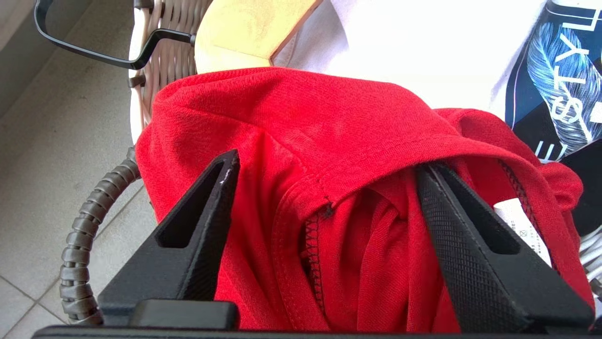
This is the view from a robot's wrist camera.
Does the surface at (69,63) fall at a range of less than 100 centimetres from the camera?
=> yes
How much distance separates the camera from the surface at (531,131)? I need it in cm.
=> 17.1
what is distance of the surface at (224,28) to the camera
I need it in cm.
=> 18.4
What's the distance to the surface at (139,79) from the camera position? I need it in cm.
=> 18.9
Range to the surface at (17,285)? I need it in cm.
=> 57.4
Checking: how far is the surface at (330,34) from my camera right now? I need it in cm.
=> 19.6
